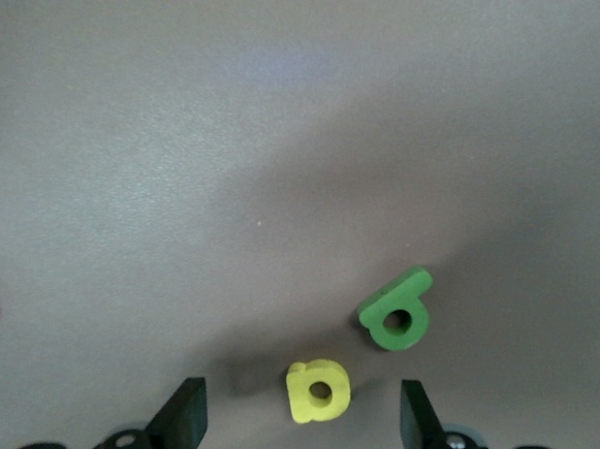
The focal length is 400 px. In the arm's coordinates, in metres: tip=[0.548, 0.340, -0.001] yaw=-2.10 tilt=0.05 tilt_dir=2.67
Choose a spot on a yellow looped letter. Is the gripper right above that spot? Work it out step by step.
Yellow looped letter: pixel (318, 390)
Spot straight below the gripper: (306, 394)
Offset right in the image ≈ 0.005 m
Offset up in the image ≈ -0.001 m
Image right, in the arm's axes = (cos(yaw), sin(yaw)) = (cos(-2.10), sin(-2.10)) = (-0.505, -0.863)
Image up, in the arm's axes = (-sin(yaw), cos(yaw)) = (0.863, -0.505)
Move = offset right × image right + offset up × image up = 0.005 × (-0.505, -0.863) + (-0.001) × (0.863, -0.505) = (-0.003, -0.004) m
Goal = tip + move = (0.548, 0.340) + (-0.003, -0.004) = (0.545, 0.336) m
Distance to move = √((-0.003)² + (-0.004)²) = 0.005 m
Lined up (within 0.02 m)? 0.005 < 0.02, so yes
